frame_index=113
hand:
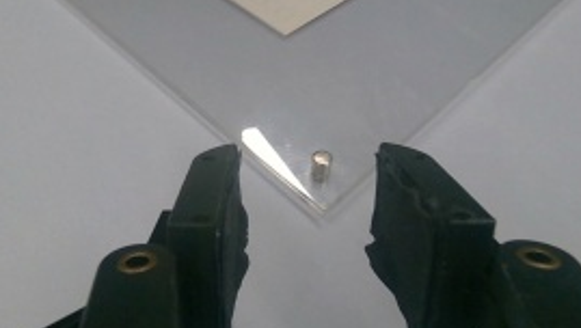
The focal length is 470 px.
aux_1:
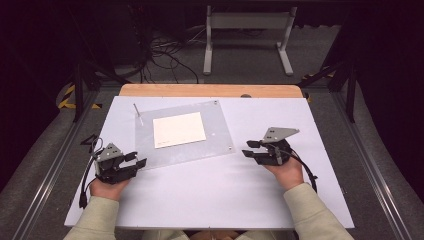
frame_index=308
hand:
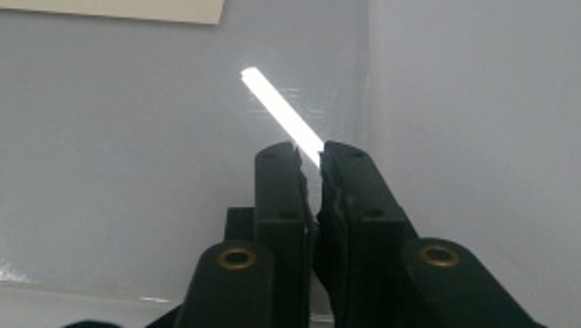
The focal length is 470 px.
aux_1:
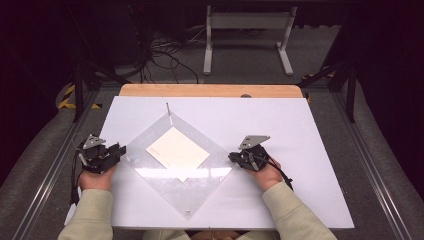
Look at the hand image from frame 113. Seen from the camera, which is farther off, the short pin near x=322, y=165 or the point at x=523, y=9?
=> the point at x=523, y=9
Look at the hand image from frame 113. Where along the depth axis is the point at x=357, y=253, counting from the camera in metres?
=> 0.181 m
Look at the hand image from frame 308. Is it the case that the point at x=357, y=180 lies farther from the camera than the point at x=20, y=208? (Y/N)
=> N
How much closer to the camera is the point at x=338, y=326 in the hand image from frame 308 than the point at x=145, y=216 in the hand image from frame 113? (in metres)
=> 0.101 m
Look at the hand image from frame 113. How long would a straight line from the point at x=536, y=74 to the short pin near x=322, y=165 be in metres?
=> 0.134 m
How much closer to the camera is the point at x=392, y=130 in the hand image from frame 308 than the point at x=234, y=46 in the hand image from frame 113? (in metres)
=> 0.112 m
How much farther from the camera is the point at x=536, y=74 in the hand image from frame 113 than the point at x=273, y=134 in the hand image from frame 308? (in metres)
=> 0.123 m
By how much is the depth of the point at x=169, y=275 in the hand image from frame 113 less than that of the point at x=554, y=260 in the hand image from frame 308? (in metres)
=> 0.053 m
